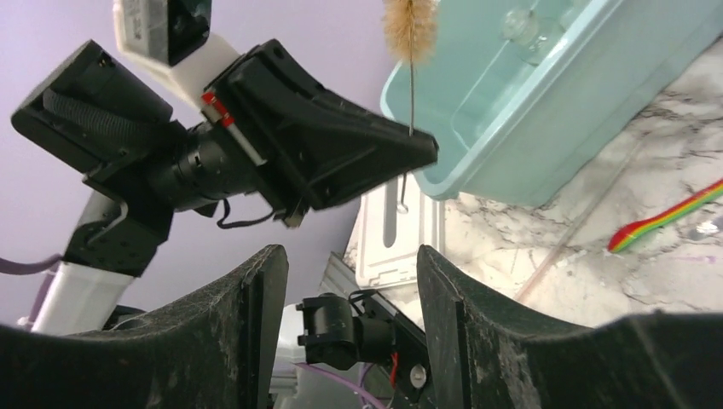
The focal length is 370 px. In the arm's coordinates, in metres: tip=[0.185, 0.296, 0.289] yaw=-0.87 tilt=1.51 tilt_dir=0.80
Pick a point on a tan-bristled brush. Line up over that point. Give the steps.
Tan-bristled brush: at (405, 21)
Where the gripper would land: (674, 339)
Error right in the image ≈ 0.044 m, ignoring height (the point only appears left of the landing spot because of the viewpoint)
Error up in the image ≈ 0.107 m
Image right, in the arm's axes = (cos(yaw), sin(yaw)) = (cos(-0.87), sin(-0.87)) = (0.645, -0.764)
Image up, in the arm's axes = (-sin(yaw), cos(yaw)) = (0.764, 0.645)
Move = error right × image right + error up × image up = 0.044 × (0.645, -0.764) + 0.107 × (0.764, 0.645) = (0.110, 0.035) m
Goal = tip + move = (0.185, 0.296) + (0.110, 0.035) = (0.295, 0.331) m
Distance to move = √(0.110² + 0.035²) = 0.115 m
Already lined up (within 0.02 m)? 0.115 ≥ 0.02, so no
